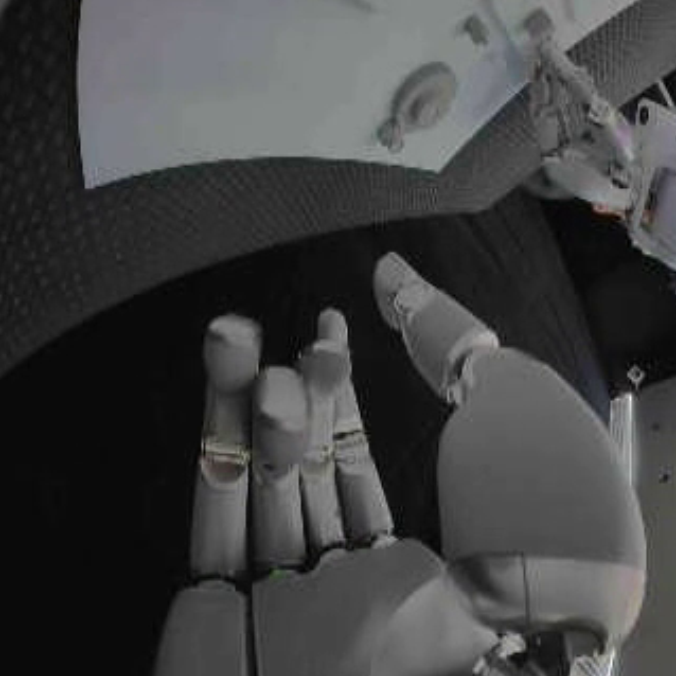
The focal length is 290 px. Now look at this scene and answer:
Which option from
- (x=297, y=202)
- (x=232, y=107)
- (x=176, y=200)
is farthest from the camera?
(x=297, y=202)

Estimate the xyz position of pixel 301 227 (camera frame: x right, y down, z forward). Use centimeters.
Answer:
(-4.4, -10.3, 32.7)

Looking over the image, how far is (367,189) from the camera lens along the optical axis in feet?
1.09

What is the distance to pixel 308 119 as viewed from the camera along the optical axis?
0.19 m

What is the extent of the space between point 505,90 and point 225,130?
0.29 m

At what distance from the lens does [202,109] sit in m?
0.14

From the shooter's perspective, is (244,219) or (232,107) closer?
(232,107)

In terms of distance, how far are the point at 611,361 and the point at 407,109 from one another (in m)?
3.06

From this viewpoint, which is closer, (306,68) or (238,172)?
(306,68)

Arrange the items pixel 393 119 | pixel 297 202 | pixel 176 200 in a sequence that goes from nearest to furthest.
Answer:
pixel 176 200 < pixel 393 119 < pixel 297 202

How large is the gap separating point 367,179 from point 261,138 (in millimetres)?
159

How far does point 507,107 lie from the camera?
0.924 ft

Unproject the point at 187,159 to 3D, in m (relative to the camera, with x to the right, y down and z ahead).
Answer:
(-0.098, -0.091, 0.160)

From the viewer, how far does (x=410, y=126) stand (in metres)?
0.22

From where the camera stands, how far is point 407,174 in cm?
34.6

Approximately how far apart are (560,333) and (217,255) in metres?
2.15

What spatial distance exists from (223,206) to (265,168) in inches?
1.67

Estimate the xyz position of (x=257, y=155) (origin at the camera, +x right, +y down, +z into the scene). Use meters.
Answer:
(-0.062, -0.107, 0.195)

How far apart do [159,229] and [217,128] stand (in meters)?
0.08

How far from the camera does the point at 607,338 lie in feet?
6.17

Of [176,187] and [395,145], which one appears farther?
[395,145]

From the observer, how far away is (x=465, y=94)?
23.2cm

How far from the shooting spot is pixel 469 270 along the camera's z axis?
121.5cm
